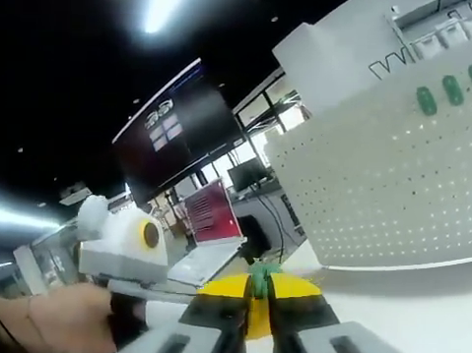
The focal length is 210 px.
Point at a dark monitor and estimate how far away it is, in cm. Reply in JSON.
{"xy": [250, 171], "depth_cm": 303.5}
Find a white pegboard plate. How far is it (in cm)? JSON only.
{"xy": [395, 188], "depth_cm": 30.5}
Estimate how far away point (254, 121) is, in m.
4.76
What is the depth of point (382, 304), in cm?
28.8
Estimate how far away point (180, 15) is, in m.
1.57
